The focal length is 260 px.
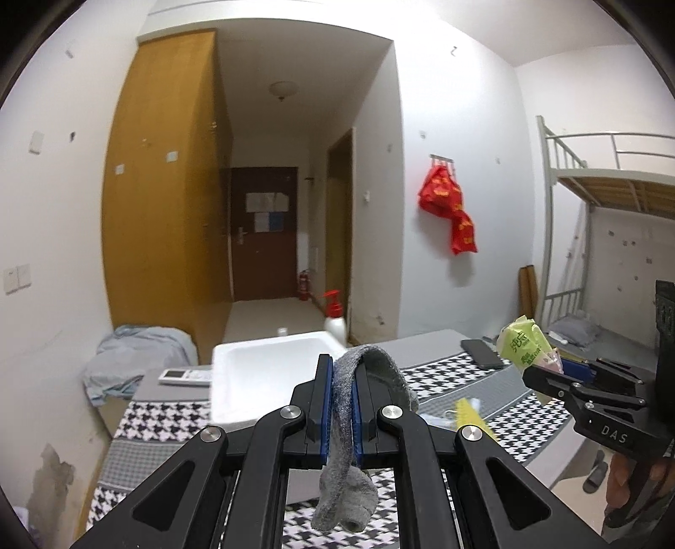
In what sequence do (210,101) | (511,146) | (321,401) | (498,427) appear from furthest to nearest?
(511,146), (210,101), (498,427), (321,401)

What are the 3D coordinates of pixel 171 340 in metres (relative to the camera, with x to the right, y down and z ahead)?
(-0.910, 0.250, 1.178)

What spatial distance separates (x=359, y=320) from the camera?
227.4 centimetres

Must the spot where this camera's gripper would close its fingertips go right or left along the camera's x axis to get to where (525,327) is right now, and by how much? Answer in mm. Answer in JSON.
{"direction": "right", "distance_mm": 154}

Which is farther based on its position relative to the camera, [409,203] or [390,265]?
[390,265]

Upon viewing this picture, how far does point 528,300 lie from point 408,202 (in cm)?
161.6

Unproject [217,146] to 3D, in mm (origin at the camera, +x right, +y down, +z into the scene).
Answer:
(-1187, -1430, 2025)

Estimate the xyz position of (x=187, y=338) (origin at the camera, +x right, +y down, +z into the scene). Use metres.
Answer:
(-0.868, 0.256, 1.285)

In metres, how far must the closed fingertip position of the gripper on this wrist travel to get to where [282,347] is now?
0.254

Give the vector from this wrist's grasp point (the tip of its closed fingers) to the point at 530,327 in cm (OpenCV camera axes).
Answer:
(16.0, -0.7, 4.2)

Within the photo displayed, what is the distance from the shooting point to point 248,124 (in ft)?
9.374

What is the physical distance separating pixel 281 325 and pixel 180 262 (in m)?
1.773

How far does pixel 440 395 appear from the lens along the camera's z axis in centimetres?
47.9

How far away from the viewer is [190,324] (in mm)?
1339

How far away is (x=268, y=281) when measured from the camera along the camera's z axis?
394.9 cm

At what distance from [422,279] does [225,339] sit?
1.992 metres

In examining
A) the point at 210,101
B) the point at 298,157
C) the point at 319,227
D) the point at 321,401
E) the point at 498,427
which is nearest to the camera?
the point at 321,401

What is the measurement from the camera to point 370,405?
0.082 m

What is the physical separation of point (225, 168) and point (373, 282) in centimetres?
245.0

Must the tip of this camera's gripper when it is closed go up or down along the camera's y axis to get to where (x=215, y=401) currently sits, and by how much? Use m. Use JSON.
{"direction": "down", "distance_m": 0.070}

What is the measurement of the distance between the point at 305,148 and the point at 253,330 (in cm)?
285.1

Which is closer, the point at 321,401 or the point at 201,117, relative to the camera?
the point at 321,401

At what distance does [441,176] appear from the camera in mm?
1433

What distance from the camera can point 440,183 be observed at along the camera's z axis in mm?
1426

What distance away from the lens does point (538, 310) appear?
1.244 m

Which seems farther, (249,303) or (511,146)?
(249,303)

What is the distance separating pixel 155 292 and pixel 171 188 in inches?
23.59
